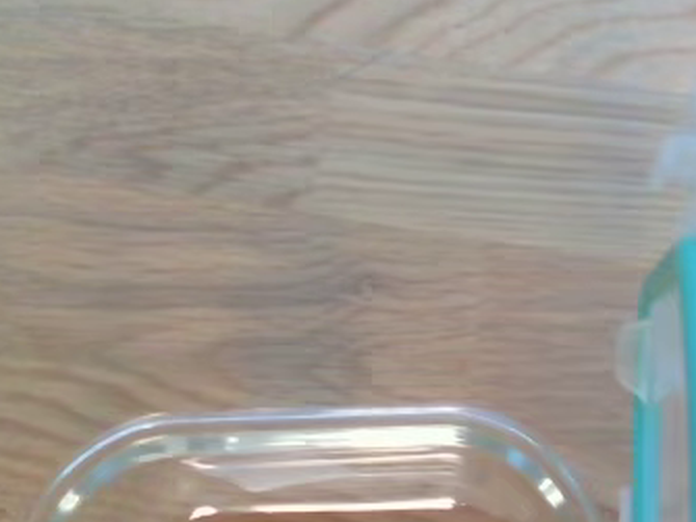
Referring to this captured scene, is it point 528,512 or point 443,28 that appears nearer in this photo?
point 528,512

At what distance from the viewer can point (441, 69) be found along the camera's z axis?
0.350m

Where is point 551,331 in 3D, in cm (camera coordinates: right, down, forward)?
(5.5, 1.9, 33.3)

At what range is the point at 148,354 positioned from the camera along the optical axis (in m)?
0.339

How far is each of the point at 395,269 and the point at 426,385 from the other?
0.033 m

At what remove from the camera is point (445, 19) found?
1.157 feet

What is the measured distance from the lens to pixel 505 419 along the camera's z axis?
33.0 cm

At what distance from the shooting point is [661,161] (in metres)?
0.340

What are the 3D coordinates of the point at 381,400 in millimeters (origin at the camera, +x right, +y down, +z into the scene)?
(9, 37, 333)

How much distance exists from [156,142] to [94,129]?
0.058 ft

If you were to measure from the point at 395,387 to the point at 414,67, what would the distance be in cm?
9.0

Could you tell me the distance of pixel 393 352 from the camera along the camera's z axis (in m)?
0.335

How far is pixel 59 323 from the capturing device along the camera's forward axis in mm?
342

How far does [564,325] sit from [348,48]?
99 mm

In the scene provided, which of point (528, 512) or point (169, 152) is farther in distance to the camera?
point (169, 152)

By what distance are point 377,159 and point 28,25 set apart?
0.106 metres

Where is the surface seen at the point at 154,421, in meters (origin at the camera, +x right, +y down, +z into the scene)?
(-0.050, 0.042, 0.335)

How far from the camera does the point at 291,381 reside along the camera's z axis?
0.335 metres

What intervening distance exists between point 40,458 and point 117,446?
2.0 centimetres

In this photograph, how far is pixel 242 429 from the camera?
333 millimetres
